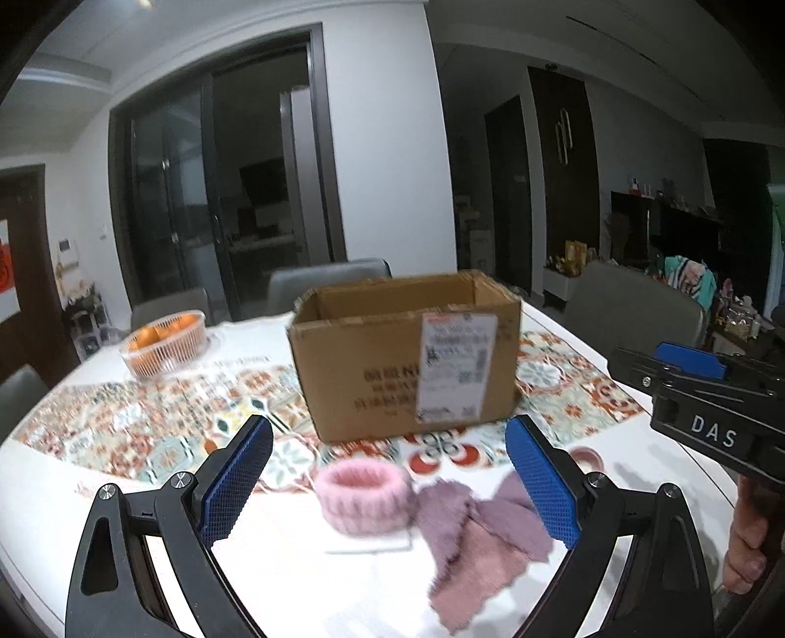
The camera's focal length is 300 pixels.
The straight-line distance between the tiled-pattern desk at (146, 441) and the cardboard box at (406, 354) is 419 millimeters.
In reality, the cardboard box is 228 millimeters wide.
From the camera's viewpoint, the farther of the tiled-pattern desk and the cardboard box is the tiled-pattern desk.
